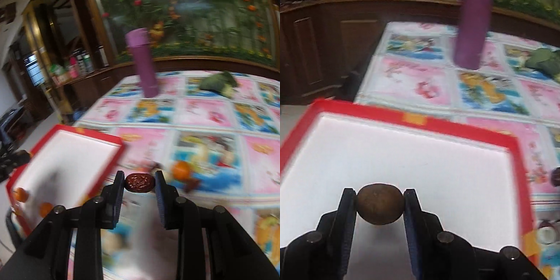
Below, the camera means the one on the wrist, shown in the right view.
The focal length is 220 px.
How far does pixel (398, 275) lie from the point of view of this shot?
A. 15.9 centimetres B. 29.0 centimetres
A
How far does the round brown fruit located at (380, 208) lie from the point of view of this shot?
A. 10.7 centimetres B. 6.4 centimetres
A
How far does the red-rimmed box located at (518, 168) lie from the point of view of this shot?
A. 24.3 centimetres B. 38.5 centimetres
A
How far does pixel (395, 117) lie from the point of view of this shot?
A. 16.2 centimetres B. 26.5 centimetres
B
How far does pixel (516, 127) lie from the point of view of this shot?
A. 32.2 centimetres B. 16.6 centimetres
A
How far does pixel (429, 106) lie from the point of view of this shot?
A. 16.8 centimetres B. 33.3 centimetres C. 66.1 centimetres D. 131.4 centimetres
B
